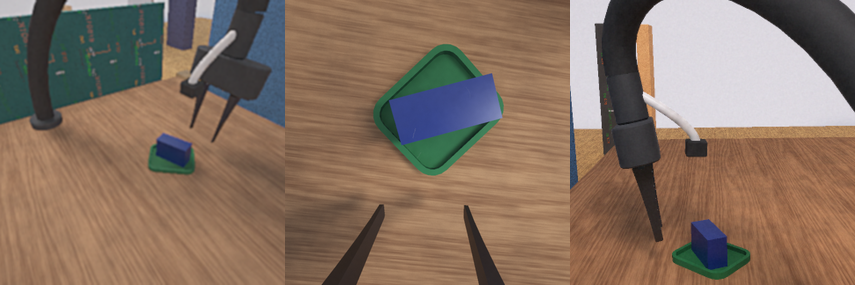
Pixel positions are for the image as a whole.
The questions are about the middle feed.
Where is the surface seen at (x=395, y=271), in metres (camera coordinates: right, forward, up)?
(-0.033, 0.170, -0.136)

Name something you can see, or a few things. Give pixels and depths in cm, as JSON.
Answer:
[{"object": "tray", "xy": [425, 77], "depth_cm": 15.6}, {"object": "block", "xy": [446, 109], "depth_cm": 11.1}]

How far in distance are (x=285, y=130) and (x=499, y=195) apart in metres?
0.223

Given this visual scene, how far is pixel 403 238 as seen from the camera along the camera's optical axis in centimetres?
16.8

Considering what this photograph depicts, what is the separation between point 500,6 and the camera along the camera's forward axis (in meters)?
0.158

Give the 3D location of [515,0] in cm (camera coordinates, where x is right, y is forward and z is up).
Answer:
(8.6, 15.8, 13.9)

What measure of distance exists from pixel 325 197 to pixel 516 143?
0.659ft

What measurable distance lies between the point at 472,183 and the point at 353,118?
13.7 cm

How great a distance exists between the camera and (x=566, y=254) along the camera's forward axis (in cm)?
17.7

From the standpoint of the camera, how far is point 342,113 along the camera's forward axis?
0.158 meters

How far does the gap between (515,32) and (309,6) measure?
0.647 ft

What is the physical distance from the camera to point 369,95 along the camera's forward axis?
6.22 inches

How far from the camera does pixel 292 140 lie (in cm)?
15.8

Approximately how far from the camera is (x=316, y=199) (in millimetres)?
162

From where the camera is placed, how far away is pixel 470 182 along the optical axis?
168 mm
